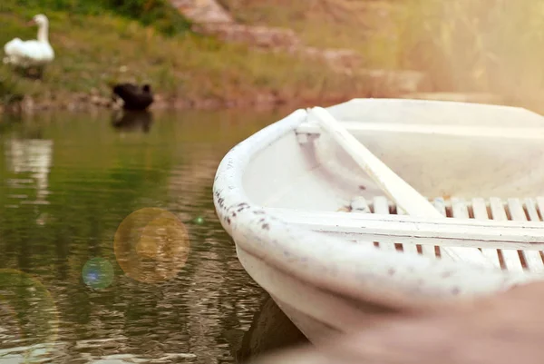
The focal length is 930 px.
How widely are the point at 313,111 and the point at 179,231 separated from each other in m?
0.97

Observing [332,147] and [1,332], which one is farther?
[332,147]

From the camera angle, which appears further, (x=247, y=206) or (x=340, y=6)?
(x=340, y=6)

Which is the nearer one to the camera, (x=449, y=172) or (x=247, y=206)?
(x=247, y=206)

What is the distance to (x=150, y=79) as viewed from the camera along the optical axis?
21.9 meters

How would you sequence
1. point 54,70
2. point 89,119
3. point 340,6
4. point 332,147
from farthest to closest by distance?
point 340,6, point 54,70, point 89,119, point 332,147

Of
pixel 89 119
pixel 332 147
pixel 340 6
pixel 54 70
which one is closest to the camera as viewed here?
pixel 332 147

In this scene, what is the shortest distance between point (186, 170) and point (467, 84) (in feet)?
91.8

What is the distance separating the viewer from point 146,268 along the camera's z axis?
4098mm

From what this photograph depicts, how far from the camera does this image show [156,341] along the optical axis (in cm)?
304

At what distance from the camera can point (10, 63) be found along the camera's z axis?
18594 mm

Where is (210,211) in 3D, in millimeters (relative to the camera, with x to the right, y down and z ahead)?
(-381, 186, 5805)

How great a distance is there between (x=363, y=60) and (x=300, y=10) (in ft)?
37.7

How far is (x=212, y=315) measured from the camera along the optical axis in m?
3.39

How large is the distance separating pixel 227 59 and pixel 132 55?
10.1 feet

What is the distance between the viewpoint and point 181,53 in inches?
958

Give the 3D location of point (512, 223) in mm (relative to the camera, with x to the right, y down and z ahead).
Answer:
(803, 139, 3111)

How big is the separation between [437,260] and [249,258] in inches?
37.2

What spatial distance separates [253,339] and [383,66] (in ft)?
119

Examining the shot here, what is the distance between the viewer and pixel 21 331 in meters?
3.08

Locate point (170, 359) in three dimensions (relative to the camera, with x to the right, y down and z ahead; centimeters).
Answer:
(-31, 55, 287)

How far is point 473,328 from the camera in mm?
1042

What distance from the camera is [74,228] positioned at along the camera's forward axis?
16.6ft
